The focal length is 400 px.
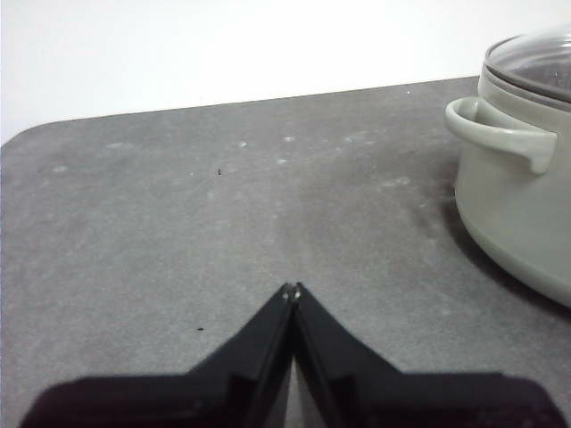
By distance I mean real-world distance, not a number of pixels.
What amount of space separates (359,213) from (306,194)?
67 millimetres

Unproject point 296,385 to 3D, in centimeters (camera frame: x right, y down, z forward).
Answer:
(0.3, 9.8, 23.3)

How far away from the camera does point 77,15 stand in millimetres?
637

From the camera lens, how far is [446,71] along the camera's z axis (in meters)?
0.741

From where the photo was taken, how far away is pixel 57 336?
0.279 metres

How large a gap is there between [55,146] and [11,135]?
0.610 feet

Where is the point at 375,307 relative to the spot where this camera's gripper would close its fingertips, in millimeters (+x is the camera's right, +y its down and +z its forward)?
(57, 37, 147)

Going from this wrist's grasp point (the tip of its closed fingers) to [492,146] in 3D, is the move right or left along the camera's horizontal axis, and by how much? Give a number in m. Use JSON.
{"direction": "right", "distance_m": 0.110}

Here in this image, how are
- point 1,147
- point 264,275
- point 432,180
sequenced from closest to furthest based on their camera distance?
point 264,275 → point 432,180 → point 1,147

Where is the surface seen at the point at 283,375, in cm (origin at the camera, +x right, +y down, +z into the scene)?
(-0.2, 4.4, 11.0)

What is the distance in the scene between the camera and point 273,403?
0.093 meters

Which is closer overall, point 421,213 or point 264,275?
point 264,275

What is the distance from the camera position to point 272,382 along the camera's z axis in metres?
0.092

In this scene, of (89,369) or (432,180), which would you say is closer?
(89,369)

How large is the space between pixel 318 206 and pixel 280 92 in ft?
1.300

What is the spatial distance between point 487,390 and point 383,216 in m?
0.328

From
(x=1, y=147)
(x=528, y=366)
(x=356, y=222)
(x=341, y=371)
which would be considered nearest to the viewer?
(x=341, y=371)

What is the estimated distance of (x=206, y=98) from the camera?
723 millimetres

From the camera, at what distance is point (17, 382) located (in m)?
0.250

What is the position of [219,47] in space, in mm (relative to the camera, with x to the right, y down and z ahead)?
(-121, -280, 682)

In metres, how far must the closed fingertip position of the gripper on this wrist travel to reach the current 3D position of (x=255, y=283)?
0.180

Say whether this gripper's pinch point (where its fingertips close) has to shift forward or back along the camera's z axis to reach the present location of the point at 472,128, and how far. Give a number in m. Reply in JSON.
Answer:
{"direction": "forward", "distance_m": 0.095}

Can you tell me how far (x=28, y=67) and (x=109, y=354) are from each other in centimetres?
61.3

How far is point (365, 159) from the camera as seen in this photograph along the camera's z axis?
19.07 inches

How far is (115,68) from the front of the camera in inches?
26.87

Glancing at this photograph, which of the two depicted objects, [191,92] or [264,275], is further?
[191,92]

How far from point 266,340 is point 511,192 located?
21.3 cm
